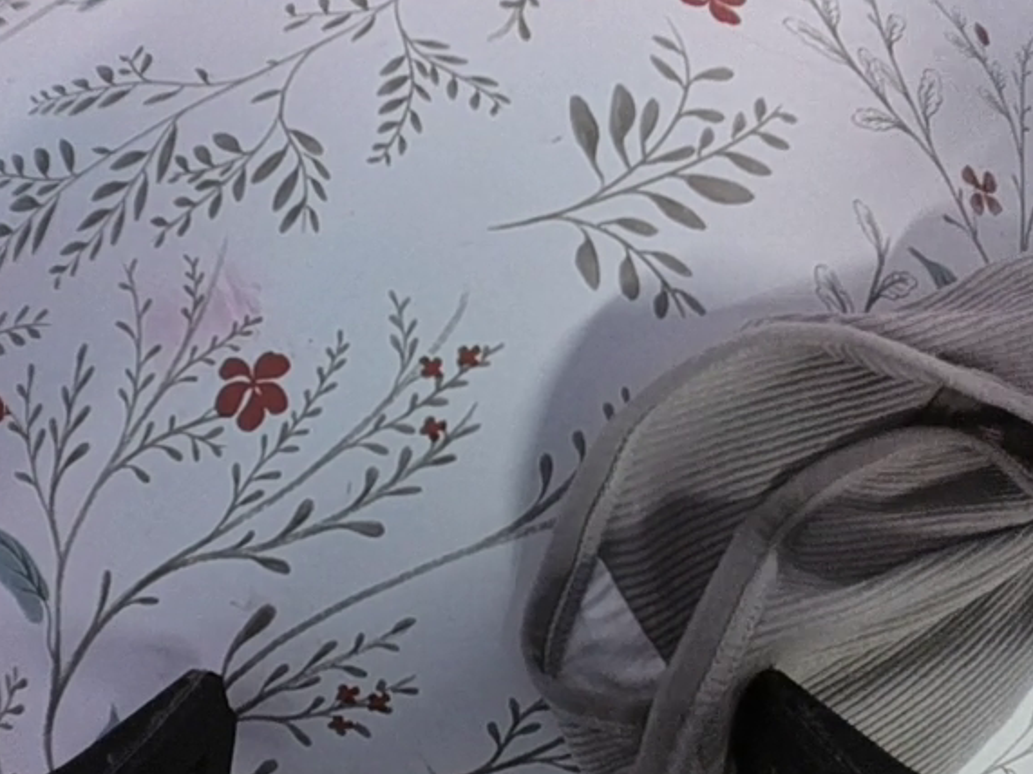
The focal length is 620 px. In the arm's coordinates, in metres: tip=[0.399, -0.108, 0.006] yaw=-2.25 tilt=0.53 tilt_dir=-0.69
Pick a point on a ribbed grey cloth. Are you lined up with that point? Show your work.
Ribbed grey cloth: at (825, 505)
Where the gripper would land: (483, 701)
Gap right in the image ≈ 0.058 m
Gap up in the image ≈ 0.034 m
Image right, in the arm's axes = (cos(yaw), sin(yaw)) = (cos(-2.25), sin(-2.25)) = (-0.628, -0.778)
Image up, in the arm's axes = (-sin(yaw), cos(yaw)) = (0.778, -0.628)
Move = gap right * image right + gap up * image up = 0.058 * (-0.628, -0.778) + 0.034 * (0.778, -0.628) = (-0.010, -0.066) m
New position = tip + move = (0.399, -0.108) + (-0.010, -0.066) = (0.389, -0.174) m
Distance to move = sqrt((-0.010)^2 + (-0.066)^2) = 0.067 m
Lined up (within 0.02 m)? 0.067 >= 0.02, so no
